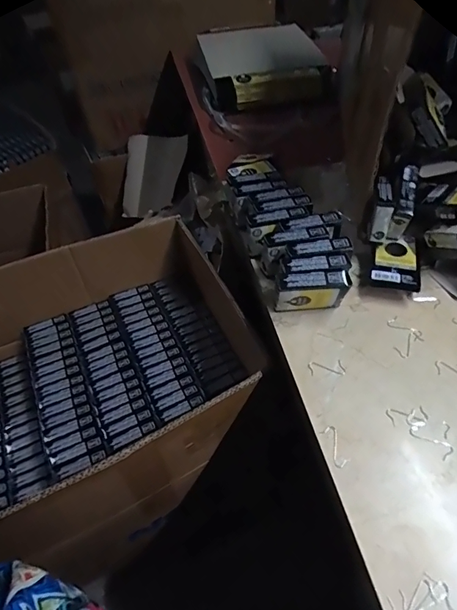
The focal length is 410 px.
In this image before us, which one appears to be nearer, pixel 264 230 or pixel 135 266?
pixel 264 230

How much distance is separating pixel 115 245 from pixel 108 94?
62.7cm

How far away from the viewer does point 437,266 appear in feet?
1.613

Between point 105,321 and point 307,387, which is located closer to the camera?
point 307,387

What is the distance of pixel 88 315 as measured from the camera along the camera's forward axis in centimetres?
70.1

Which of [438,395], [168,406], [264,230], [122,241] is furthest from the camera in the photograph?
[122,241]

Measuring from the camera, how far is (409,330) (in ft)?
1.426

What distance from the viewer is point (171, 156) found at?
1.175 metres

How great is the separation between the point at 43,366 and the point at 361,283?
0.489m

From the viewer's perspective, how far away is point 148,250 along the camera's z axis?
69.1cm

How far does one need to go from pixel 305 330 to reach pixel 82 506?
307 millimetres

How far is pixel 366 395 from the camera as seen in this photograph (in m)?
0.390

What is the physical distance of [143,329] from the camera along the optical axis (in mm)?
673

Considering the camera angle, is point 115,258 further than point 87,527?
Yes

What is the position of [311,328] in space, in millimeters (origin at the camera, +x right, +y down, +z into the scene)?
(91, 26, 445)

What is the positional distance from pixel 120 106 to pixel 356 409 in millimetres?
1086

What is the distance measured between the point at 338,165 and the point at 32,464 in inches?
25.69

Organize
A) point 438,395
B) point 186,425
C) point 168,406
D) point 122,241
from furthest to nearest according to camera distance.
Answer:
point 122,241 → point 168,406 → point 186,425 → point 438,395

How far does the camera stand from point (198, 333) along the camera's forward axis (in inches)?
25.99

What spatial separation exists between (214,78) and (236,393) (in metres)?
0.663

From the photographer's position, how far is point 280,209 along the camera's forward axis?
1.618 feet

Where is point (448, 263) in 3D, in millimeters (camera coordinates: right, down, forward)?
(268, -50, 494)

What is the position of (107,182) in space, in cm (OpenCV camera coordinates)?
(-41.3, -41.7, 138.4)
